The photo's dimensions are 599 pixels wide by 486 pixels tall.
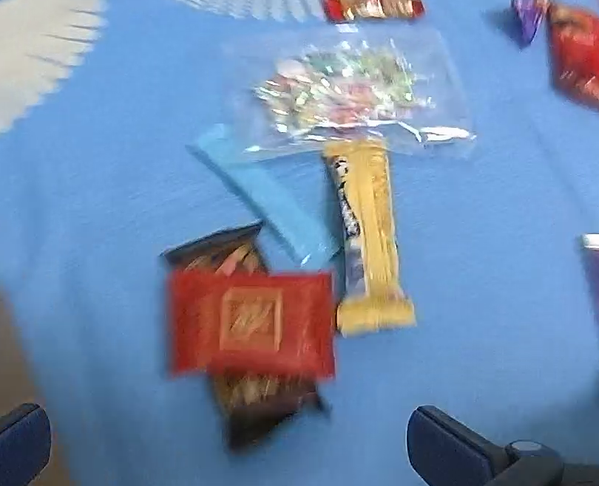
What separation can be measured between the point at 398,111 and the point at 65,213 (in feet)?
0.708

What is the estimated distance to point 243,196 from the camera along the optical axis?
12.35 inches

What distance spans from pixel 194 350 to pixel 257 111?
0.160 m

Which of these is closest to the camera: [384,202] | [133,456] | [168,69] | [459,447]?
[459,447]

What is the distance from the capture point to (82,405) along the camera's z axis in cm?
26.2

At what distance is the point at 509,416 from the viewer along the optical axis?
261 millimetres

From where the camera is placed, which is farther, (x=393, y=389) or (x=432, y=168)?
(x=432, y=168)

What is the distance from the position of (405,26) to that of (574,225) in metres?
0.183

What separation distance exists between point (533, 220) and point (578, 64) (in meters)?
0.153

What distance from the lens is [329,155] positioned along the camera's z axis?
1.056ft

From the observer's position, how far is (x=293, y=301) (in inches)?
10.53

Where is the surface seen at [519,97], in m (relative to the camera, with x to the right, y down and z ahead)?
(0.154, -0.101, 0.352)

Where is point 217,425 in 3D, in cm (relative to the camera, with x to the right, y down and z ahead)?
(-4.0, 9.0, 25.9)

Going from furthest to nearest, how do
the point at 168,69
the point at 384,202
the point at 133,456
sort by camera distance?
the point at 168,69 → the point at 384,202 → the point at 133,456

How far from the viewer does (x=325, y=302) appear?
0.888 feet

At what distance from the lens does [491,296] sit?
0.952ft

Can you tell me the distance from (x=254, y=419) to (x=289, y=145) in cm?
16.1

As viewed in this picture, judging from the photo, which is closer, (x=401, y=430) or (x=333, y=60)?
(x=401, y=430)

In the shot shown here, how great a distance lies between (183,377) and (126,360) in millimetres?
33

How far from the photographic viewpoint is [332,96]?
343mm

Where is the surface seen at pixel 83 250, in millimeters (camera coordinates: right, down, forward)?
(-124, 4, 301)

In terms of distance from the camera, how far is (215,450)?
254mm
